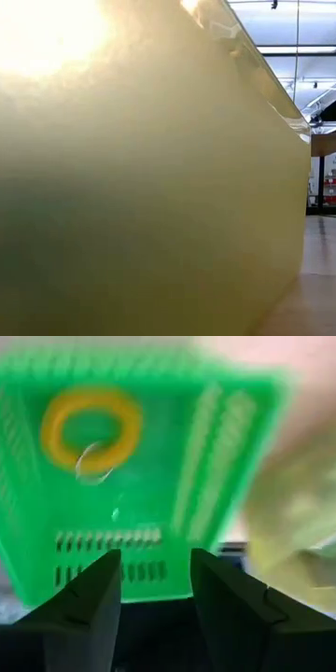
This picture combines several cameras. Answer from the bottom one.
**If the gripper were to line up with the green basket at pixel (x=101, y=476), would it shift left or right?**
left

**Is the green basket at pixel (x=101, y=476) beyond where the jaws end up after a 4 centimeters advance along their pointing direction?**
Yep

